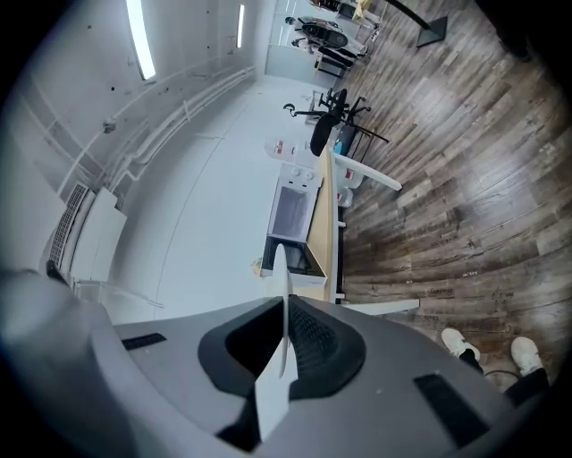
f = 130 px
what is distance between point 199,298 and point 356,258
Answer in metres. No need to be exact. 1.7 m.
What's the distance between point 366,284 and point 172,247? Answer in metres. No need to be exact. 2.1 m.
Judge whether point 222,228 lies more than 0.67 m away from the camera. Yes.
What's the distance from my viewpoint to point 172,247? Answer in metres. No need to be exact. 1.3 m.
Can you tell how far point 199,298 is from the camera? Answer in metres. No need to be exact. 1.2 m.
Checking: how far is point 356,258 from my camera right now? Answer in metres. No need to be exact. 1.3 m.
